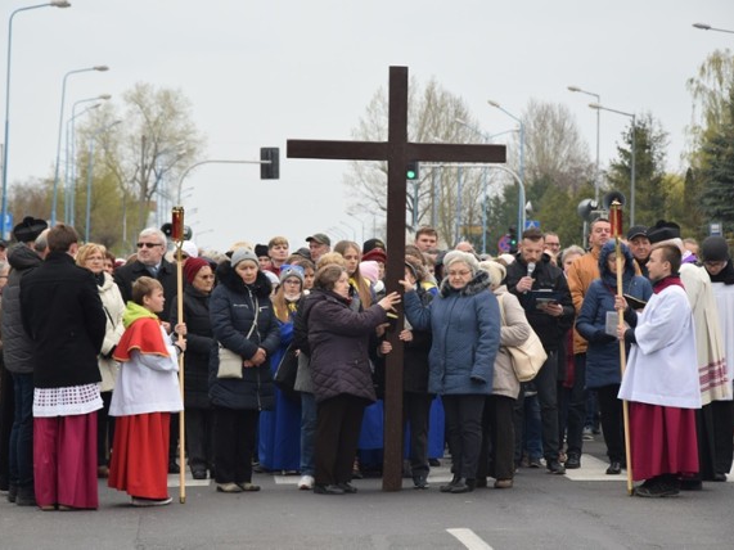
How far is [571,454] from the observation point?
1502 cm

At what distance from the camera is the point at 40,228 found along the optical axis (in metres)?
13.7

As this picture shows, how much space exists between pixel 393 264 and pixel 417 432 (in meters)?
1.49

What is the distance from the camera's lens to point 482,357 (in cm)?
1321

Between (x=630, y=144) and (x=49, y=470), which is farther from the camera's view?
(x=630, y=144)

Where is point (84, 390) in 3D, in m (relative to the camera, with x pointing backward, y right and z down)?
(-12.46, -2.09, 0.85)

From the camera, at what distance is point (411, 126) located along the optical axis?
79256 millimetres

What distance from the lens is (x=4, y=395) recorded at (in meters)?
13.2

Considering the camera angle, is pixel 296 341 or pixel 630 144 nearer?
pixel 296 341

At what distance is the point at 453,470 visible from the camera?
44.3ft

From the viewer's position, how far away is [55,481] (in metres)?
12.5

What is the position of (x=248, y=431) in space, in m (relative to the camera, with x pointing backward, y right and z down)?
(-13.47, -0.95, 1.25)

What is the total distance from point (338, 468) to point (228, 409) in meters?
1.00

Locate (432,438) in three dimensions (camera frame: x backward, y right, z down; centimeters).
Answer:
(-1531, 60, 149)

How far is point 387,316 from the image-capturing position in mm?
13508

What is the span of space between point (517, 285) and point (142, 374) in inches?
150

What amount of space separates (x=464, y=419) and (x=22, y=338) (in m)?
3.52

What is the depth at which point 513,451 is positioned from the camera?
44.8ft

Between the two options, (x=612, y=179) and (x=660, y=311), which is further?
(x=612, y=179)

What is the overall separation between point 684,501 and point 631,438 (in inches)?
41.7

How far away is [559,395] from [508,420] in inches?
72.9
